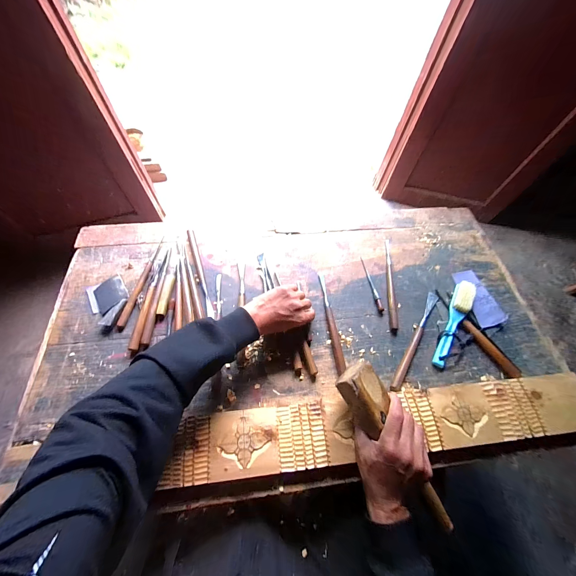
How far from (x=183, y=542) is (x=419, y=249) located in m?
0.811

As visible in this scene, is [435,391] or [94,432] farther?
[435,391]

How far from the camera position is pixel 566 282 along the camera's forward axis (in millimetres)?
1256

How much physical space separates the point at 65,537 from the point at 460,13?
1485 millimetres

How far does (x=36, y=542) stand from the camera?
185mm

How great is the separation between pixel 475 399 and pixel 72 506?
0.597 meters

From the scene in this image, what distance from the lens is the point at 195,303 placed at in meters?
0.555

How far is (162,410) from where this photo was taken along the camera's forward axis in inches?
12.53

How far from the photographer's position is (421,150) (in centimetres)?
115.6

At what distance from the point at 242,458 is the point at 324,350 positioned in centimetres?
24.4

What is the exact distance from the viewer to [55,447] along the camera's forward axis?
0.785 feet

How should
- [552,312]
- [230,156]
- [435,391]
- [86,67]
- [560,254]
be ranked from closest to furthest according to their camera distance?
[435,391] < [86,67] < [552,312] < [560,254] < [230,156]

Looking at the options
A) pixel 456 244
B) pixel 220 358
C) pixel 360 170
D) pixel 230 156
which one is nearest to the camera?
pixel 220 358

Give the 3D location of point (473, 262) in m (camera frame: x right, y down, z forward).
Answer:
(0.496, -0.069, 0.656)

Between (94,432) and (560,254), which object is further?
(560,254)

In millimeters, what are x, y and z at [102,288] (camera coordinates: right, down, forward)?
(-425, 1, 561)

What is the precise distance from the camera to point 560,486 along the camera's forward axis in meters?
0.836

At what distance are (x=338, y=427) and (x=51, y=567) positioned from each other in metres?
0.368

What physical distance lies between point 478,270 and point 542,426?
362mm

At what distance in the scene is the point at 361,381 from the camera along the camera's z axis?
39.2 cm

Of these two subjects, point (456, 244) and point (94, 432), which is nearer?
point (94, 432)

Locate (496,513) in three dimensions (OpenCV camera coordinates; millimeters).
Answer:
(671, 728, 790)

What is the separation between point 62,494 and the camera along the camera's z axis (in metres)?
0.212
